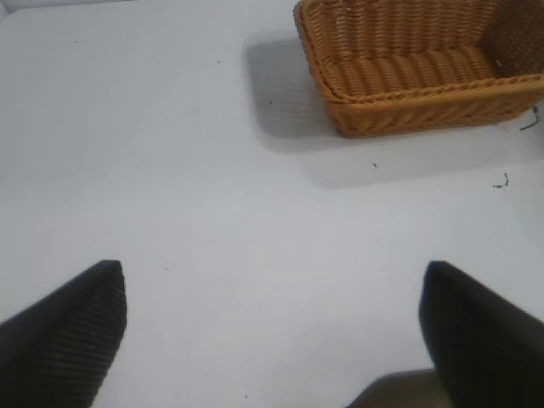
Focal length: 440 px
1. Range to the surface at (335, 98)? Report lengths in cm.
About 38.8 cm.
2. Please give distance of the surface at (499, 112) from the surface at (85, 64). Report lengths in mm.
Around 473 mm.
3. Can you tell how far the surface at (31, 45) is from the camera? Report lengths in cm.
I'd estimate 56.3 cm.
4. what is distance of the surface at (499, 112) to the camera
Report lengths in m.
Roughly 0.443 m.
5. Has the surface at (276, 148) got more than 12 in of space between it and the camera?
yes
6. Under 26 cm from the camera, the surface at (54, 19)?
no
